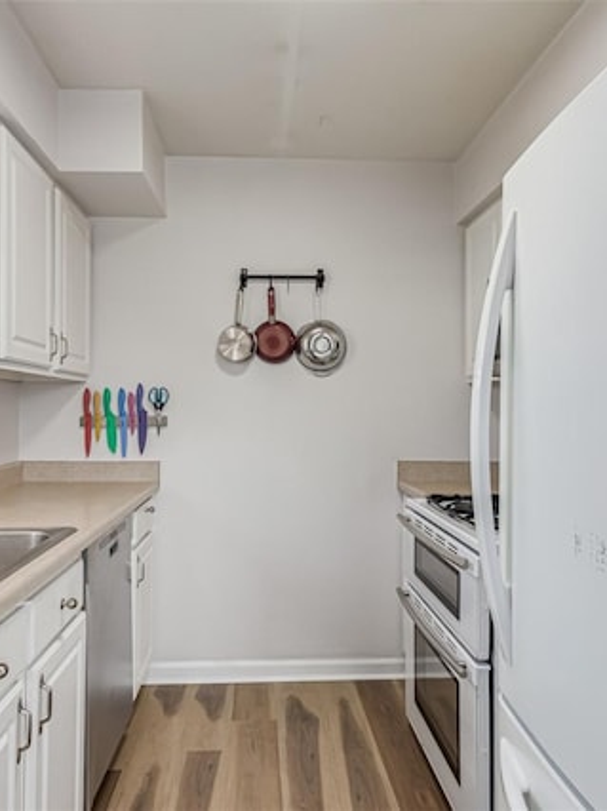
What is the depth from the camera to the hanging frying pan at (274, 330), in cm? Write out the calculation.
Opposite edges: (267, 289), (294, 350)
True size across the view ≈ 31.6 cm
Apparent size = √((294 − 267)² + (350 − 289)²) = 67 px
Focal length ≈ 590 px
Depth = focal length × true size ÷ apparent size = 590 × 31.6 ÷ 67 = 278.3 cm
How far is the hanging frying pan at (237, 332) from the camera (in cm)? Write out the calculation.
Opposite edges: (238, 288), (234, 364)
True size across the view ≈ 36.0 cm
Apparent size = √((238 − 234)² + (364 − 288)²) = 76 px
Depth = focal length × true size ÷ apparent size = 590 × 36.0 ÷ 76 = 279.5 cm
